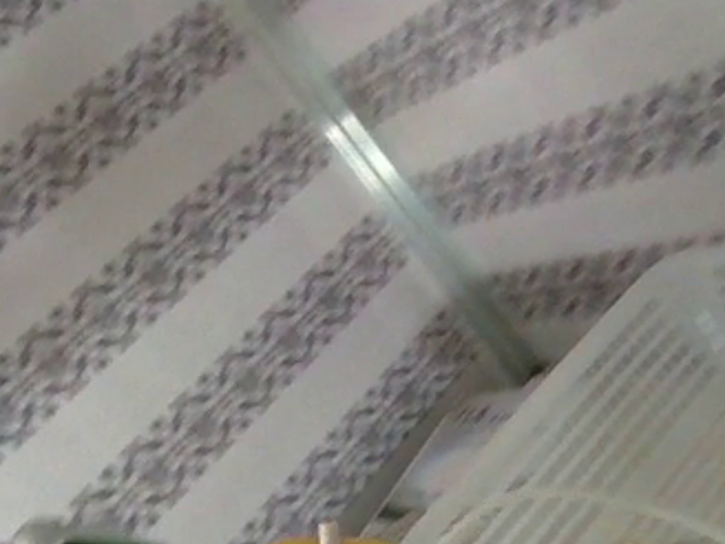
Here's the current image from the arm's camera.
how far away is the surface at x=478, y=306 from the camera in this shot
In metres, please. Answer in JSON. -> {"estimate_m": 0.938}
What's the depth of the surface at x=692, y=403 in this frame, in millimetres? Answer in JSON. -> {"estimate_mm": 681}
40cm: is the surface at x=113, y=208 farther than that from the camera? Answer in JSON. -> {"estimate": true}
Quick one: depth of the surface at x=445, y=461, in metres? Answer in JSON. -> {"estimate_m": 0.806}
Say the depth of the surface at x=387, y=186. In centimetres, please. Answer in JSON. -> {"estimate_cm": 89.9}
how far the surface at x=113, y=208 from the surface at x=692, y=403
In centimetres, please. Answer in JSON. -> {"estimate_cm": 51.2}
